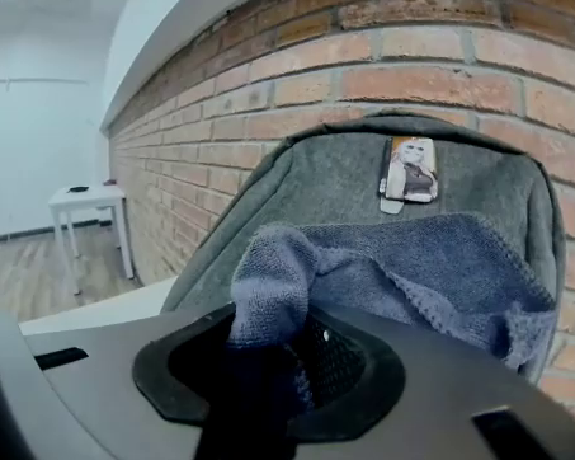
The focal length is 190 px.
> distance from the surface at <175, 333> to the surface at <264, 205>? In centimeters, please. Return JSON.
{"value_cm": 13.0}
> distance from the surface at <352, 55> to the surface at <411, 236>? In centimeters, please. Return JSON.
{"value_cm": 25.8}
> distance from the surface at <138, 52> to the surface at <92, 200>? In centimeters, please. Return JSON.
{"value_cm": 124.7}
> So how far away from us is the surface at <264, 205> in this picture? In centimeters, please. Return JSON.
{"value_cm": 17.5}
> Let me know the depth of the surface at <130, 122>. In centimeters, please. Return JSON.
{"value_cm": 93.3}
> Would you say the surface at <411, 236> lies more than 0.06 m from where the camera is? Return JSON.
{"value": true}
